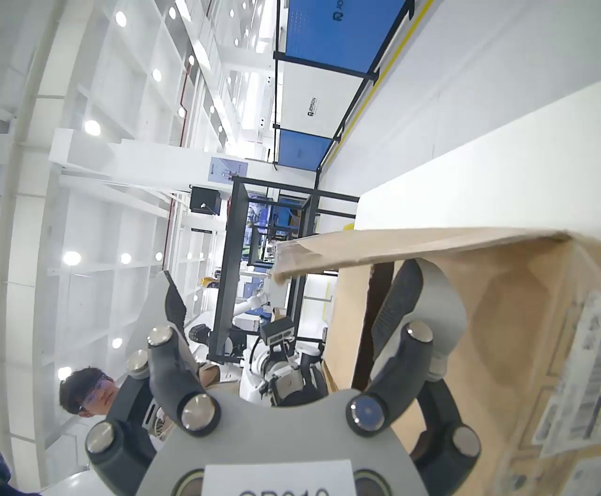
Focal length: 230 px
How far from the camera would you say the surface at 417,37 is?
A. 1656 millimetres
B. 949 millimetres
A.
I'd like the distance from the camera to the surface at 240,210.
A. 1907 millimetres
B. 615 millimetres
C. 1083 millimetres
C.
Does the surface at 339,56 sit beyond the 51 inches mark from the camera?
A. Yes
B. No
A.
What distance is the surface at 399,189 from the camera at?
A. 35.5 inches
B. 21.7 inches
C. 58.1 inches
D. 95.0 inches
B.
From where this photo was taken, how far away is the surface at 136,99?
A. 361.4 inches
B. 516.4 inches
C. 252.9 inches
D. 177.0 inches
D.
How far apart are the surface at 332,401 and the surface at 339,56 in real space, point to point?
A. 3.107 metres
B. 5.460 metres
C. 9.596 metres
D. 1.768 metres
A.
